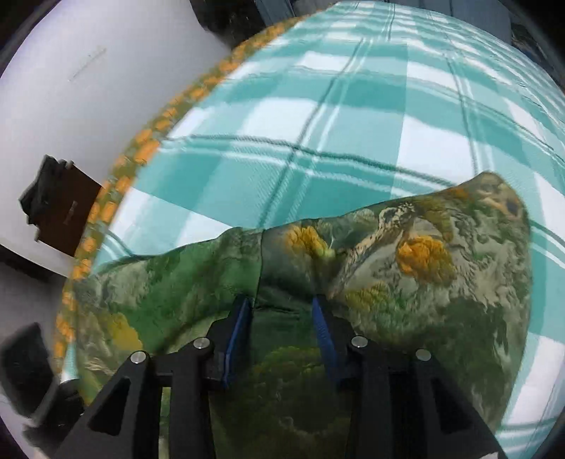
> How far from the camera would you say the teal-and-white checked bed located at (318, 124) is?
(a) 19.3 cm
(b) 46.4 cm
(c) 29.9 cm
(d) 12.4 cm
(a) 19.3 cm
> depth of the point at (296, 266)
(a) 6.3 cm
(b) 11.9 cm
(c) 22.5 cm
(d) 3.3 cm
(b) 11.9 cm
> how far away is the teal-and-white checked bed located at (318, 124) from the point at (207, 86)
(a) 31.5 cm
(b) 124.7 cm
(c) 78.8 cm
(d) 49.8 cm
(a) 31.5 cm
> Along the viewing direction, how far away is the point at (178, 363)?
(a) 6.6 cm
(b) 13.0 cm
(c) 4.7 cm
(d) 9.2 cm
(a) 6.6 cm
> What is the distance between the camera and the point at (205, 354)?
(a) 7.3 cm
(b) 10.8 cm
(a) 7.3 cm
